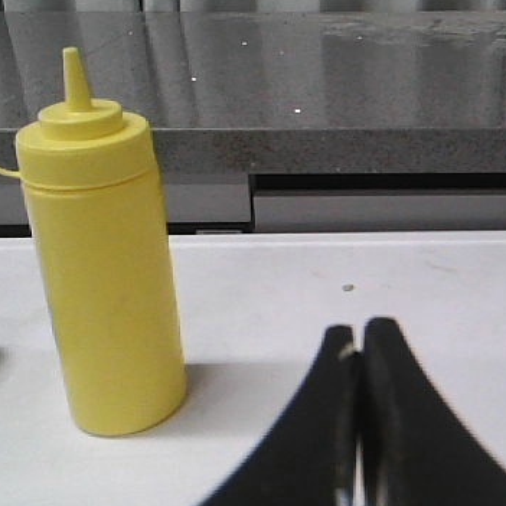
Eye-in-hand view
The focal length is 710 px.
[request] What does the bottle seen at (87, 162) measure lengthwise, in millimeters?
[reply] 200mm
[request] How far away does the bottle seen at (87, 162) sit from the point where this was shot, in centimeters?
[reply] 32.2cm
